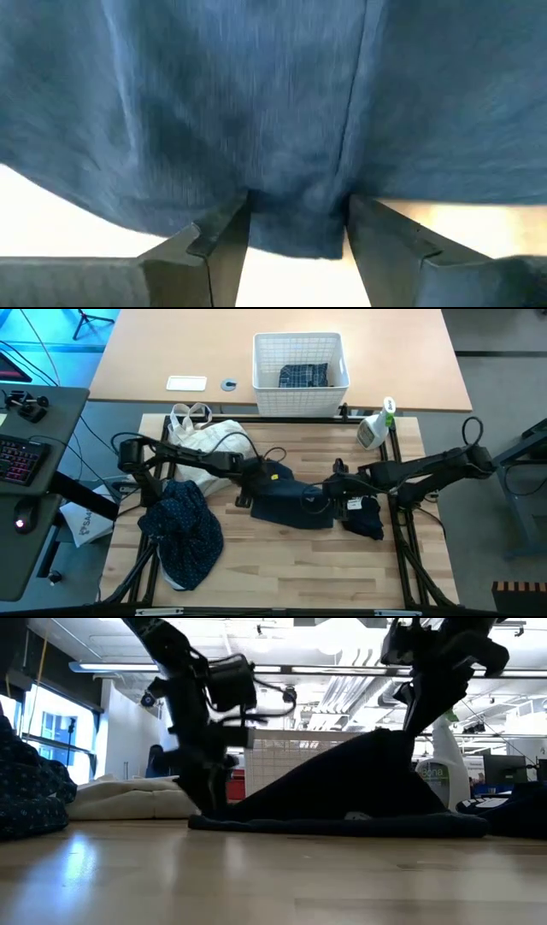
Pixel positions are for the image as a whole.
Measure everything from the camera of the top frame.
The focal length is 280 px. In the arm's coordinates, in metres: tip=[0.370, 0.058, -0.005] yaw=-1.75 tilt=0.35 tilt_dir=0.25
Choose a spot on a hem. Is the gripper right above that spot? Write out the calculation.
Hem: pixel (295, 230)
Where the gripper would land: (301, 203)
Error right in the picture ≈ -0.002 m
Error up in the picture ≈ -0.011 m
Picture right, in the arm's axes = (cos(yaw), sin(yaw)) = (cos(-1.75), sin(-1.75)) = (-0.178, -0.984)
Picture up, in the arm's axes = (-sin(yaw), cos(yaw)) = (0.984, -0.178)
Move = error right · picture right + error up · picture up = -0.002 · (-0.178, -0.984) + (-0.011) · (0.984, -0.178) = (-0.010, 0.004) m
Goal = tip + move = (0.370, 0.058) + (-0.010, 0.004) = (0.360, 0.062) m
Distance to move = √((-0.010)² + 0.004²) = 0.011 m
Lined up (within 0.02 m)? 0.011 < 0.02, so yes
